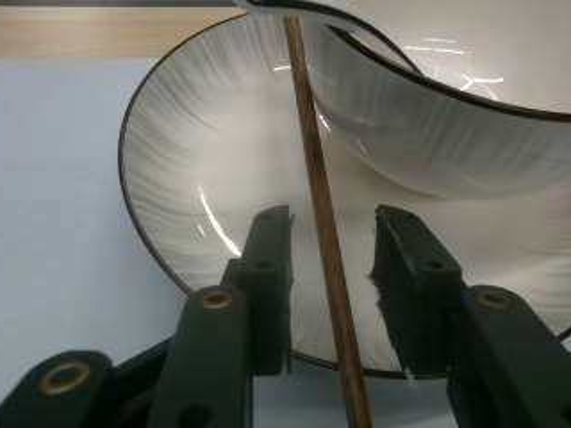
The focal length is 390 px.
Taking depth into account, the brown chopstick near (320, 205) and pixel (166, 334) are 2.7 inches apart.
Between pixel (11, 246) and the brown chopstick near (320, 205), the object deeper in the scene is pixel (11, 246).
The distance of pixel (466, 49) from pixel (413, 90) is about 3.3 inches.
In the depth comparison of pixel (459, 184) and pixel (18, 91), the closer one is pixel (459, 184).
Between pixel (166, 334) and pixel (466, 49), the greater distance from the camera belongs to pixel (466, 49).
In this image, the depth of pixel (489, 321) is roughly 2.4 inches.
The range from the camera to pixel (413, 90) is 3.7 inches.
